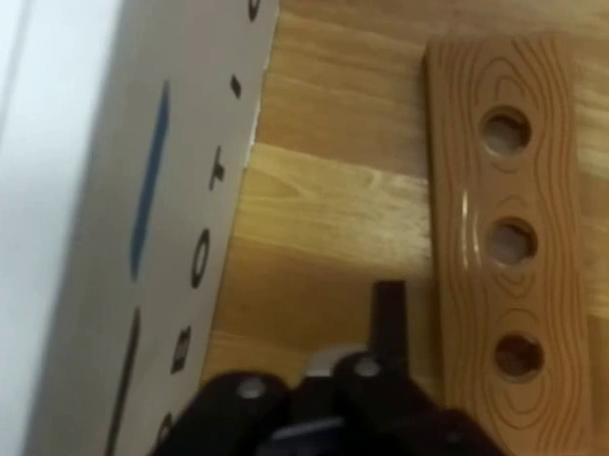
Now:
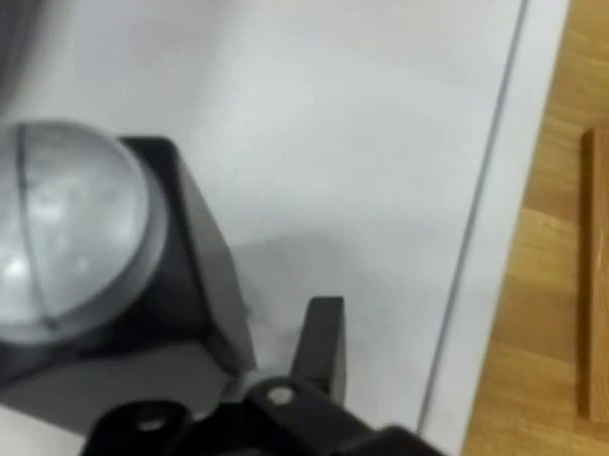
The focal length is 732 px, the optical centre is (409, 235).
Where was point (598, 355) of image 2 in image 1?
[454, 362]
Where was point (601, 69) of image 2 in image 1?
out of view
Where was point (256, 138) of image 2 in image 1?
out of view
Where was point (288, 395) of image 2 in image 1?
on the gripper
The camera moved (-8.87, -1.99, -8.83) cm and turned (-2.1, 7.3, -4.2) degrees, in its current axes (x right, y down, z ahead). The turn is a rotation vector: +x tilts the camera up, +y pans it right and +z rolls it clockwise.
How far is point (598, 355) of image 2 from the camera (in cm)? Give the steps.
In image 1: (454, 362)
Lens distortion: small
Without the rotation = (454, 362) rotated by (2.1, -7.3, 4.2) degrees = (352, 334)
Parallax in x = 352 - 598 = -246 px
Pixels from centre = 352 - 409 = -57 px
Depth = (focal length * move right - pixels from centre * move ahead) / parallax = (732 * (-8.87) - (-57) * (-8.83)) / (-246) = (-6492.84 - 503.31) / (-246) = -6996.15 / (-246) = 28.4 cm
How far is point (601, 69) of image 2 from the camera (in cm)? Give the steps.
In image 1: out of view, so can't triangulate
Depth ≈ 29.8 cm
